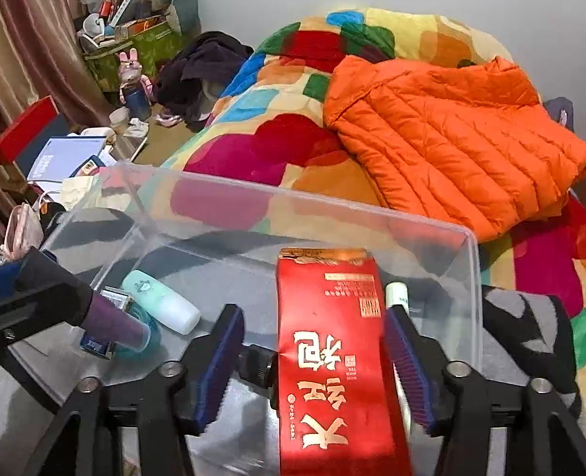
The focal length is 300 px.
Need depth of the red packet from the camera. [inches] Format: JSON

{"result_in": 5}

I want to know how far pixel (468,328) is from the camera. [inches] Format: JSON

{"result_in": 4}

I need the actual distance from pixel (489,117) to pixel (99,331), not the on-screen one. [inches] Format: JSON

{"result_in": 21}

